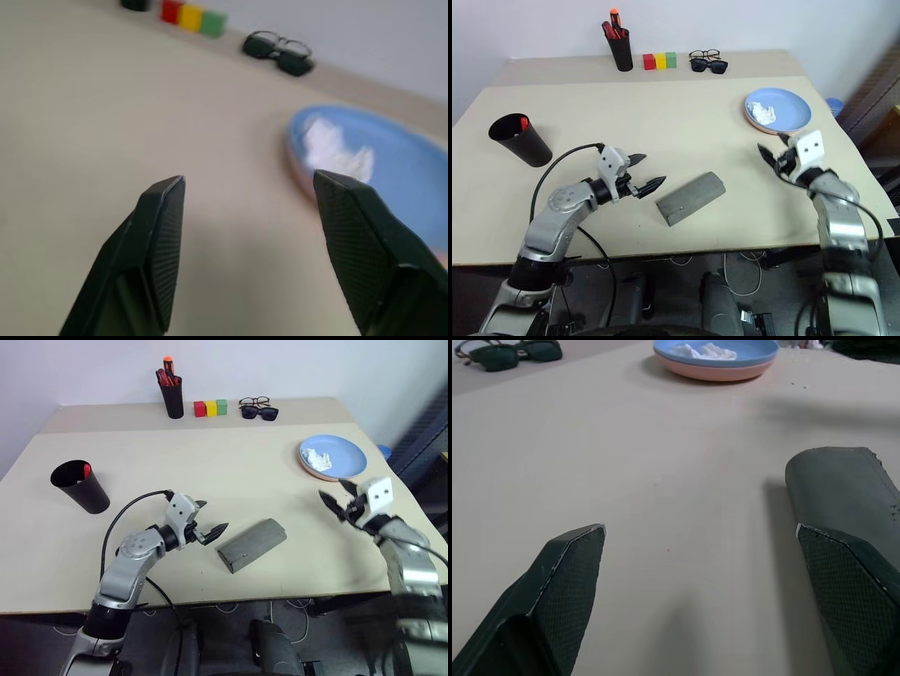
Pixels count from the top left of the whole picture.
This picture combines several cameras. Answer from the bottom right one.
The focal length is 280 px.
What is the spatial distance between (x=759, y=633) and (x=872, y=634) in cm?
8.0

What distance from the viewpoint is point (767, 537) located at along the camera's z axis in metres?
0.183

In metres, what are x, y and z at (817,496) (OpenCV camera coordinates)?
(0.085, -0.007, 0.166)

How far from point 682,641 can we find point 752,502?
11.5cm

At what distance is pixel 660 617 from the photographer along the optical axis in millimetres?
140

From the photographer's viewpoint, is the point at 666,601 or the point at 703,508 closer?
the point at 666,601

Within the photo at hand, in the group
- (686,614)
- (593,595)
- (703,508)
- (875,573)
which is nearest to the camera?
(875,573)

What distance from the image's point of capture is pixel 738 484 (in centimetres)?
22.4

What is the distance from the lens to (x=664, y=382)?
393 millimetres

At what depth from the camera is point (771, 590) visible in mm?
153

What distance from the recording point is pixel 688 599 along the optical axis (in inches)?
5.84

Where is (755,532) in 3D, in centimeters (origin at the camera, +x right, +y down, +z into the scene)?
(5.4, 1.6, 18.6)

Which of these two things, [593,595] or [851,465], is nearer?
[593,595]

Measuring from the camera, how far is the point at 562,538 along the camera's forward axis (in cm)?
7.9

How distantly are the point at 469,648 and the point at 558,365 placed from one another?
52.1 cm

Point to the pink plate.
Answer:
(718, 372)

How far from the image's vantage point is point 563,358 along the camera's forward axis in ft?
1.639

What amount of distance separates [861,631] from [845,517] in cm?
9.8
